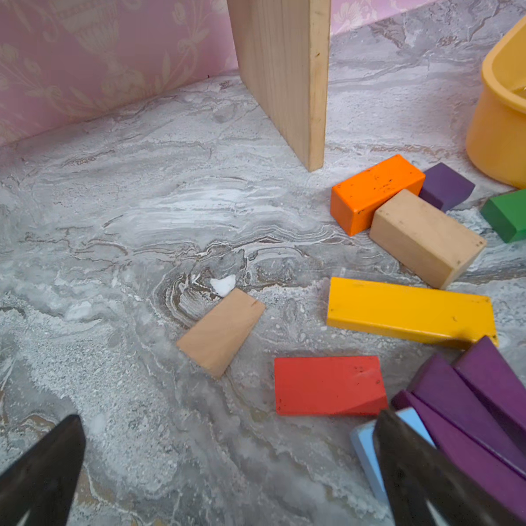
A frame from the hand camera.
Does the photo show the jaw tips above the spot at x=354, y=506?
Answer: yes
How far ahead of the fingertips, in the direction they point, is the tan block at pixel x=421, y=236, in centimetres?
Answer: 11.2 cm
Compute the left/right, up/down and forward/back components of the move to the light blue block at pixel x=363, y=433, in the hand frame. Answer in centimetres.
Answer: right by 6.4 cm, down by 4.7 cm and forward by 2.9 cm
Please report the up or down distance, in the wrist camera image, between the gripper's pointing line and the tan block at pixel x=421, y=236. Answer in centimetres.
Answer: up by 1.4 cm
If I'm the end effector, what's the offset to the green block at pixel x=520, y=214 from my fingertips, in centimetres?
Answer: right by 19.4 cm, up by 2.3 cm and forward by 12.5 cm
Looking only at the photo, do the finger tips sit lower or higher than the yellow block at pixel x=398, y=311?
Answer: lower
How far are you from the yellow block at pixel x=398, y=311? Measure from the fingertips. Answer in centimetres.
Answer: 13.7 cm
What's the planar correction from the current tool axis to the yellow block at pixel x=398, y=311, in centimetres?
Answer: right by 10.4 cm and down by 2.2 cm
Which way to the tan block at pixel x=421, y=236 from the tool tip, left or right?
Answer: right
